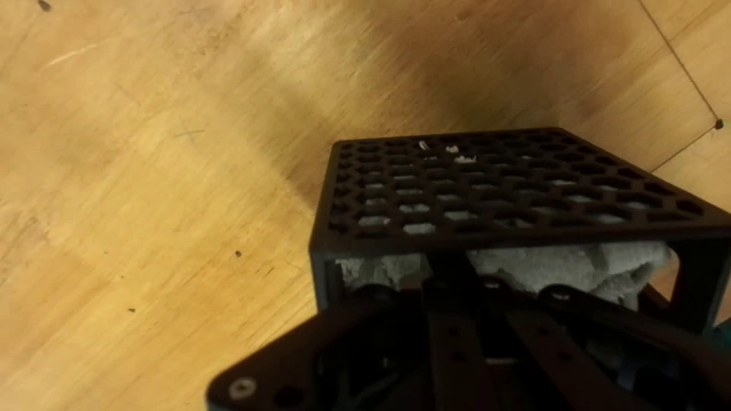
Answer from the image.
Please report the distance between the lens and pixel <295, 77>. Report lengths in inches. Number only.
9.4
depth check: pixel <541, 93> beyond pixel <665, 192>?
Yes.
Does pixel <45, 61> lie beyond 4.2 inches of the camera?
Yes.
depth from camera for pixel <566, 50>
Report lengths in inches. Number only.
9.3
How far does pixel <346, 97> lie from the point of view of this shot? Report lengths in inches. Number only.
9.6
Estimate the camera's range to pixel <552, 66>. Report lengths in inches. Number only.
9.4
